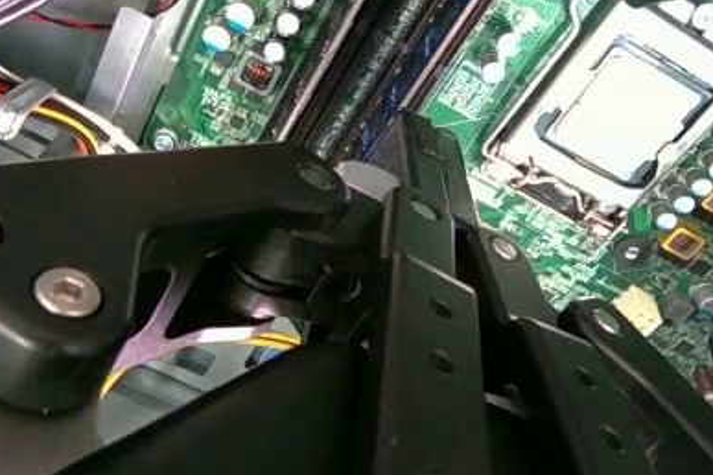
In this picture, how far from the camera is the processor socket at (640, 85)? 0.202 m
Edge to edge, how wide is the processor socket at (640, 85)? 0.066 m
